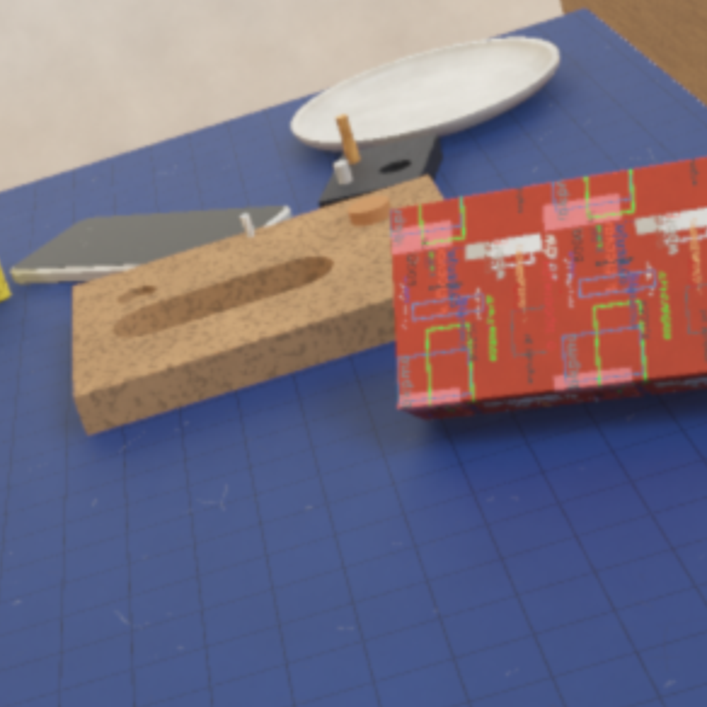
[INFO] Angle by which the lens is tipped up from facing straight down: 68°
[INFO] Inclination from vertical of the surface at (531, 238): 37°
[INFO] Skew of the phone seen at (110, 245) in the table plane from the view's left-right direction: 32°
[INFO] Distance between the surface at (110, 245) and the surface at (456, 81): 24.4 cm
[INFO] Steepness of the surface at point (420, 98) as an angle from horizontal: 0°
